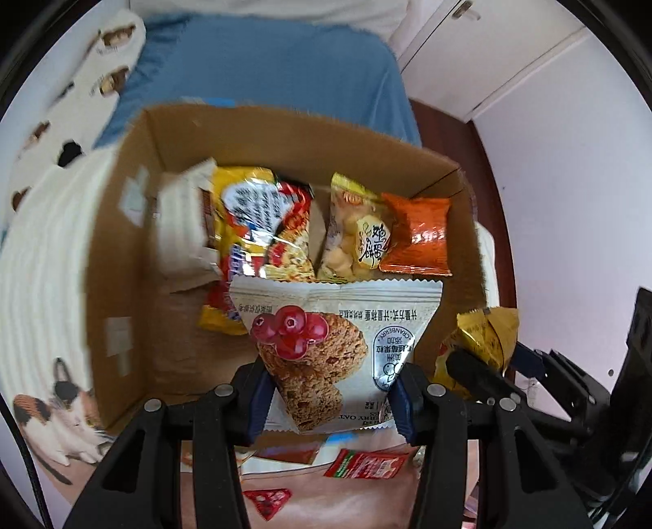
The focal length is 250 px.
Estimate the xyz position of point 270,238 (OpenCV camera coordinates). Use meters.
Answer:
(-0.053, -0.035, 0.225)

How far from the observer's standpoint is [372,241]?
0.860 ft

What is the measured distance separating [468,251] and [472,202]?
0.057 meters

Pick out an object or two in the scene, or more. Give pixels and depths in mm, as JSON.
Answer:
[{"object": "white cranberry oat packet", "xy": [322, 346], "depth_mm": 89}, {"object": "pale yellow bag", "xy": [355, 236], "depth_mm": 259}, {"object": "orange bag", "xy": [420, 236], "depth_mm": 250}, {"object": "white pack", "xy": [183, 232], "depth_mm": 199}]

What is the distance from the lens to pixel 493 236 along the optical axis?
1.586 m

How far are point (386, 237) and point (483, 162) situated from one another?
2.133 metres

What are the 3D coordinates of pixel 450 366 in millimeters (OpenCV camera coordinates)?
(74, 55, 132)

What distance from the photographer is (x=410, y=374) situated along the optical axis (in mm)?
90

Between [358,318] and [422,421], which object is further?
[358,318]

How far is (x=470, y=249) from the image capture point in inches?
9.83

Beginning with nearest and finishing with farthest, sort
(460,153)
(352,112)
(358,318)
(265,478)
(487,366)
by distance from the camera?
(358,318)
(487,366)
(265,478)
(352,112)
(460,153)

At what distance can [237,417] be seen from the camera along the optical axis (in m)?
0.068

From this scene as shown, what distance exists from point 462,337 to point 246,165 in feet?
0.821

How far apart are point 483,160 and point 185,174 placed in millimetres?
2287

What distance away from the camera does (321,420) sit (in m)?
0.091

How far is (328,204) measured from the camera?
28.2cm

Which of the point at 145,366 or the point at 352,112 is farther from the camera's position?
the point at 352,112

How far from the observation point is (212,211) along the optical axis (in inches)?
8.34
